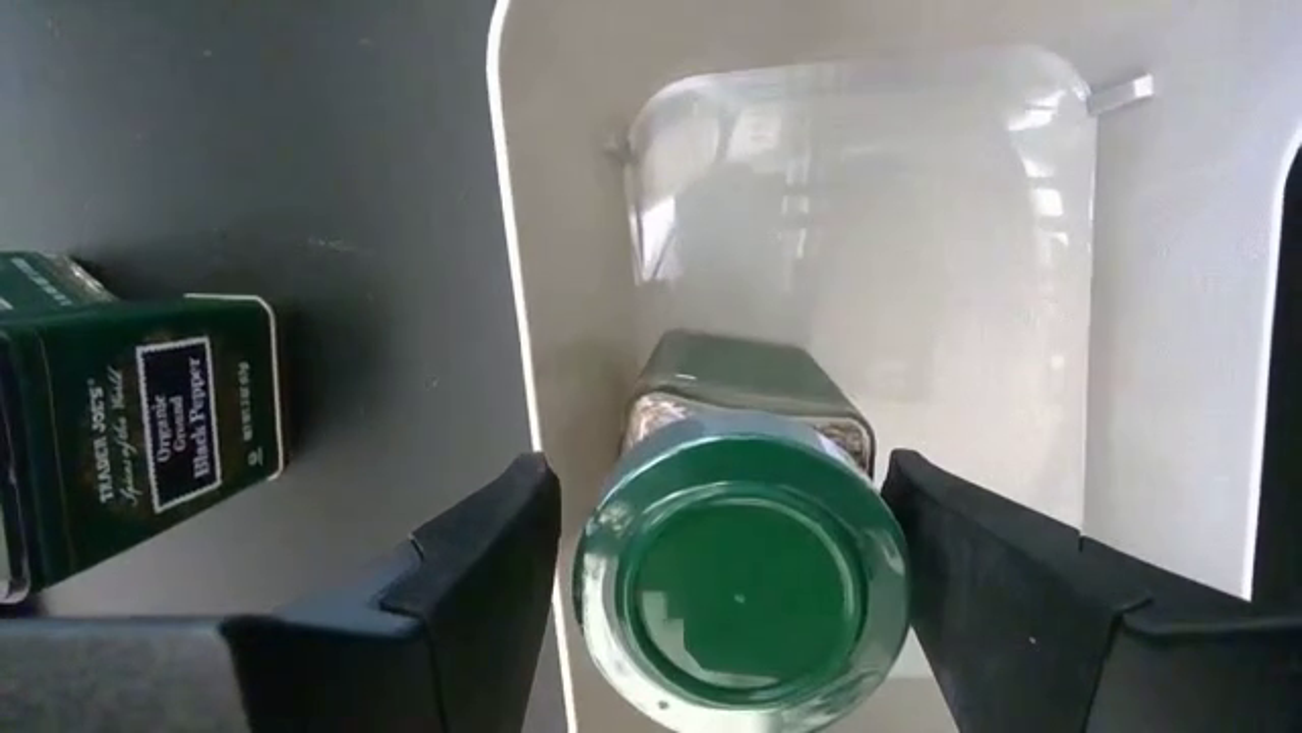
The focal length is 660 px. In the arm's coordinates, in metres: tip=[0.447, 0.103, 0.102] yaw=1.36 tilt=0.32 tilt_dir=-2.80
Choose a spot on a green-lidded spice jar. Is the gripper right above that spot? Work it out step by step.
Green-lidded spice jar: pixel (143, 434)
Where the gripper would land: (718, 487)
Gap right in the image ~ -0.142 m
Gap up in the image ~ 0.000 m
Image right, in the arm's axes = (cos(yaw), sin(yaw)) = (cos(1.36), sin(1.36)) = (0.209, 0.978)
Image up, in the arm's axes = (-sin(yaw), cos(yaw)) = (-0.978, 0.209)
Move = gap right * image right + gap up * image up = -0.142 * (0.209, 0.978) + 0.000 * (-0.978, 0.209) = (-0.030, -0.139) m
New position = tip + move = (0.447, 0.103) + (-0.030, -0.139) = (0.417, -0.036) m
Distance to move = sqrt((-0.030)**2 + (-0.139)**2) = 0.142 m
Lined up (within 0.02 m)? 0.142 >= 0.02, so no
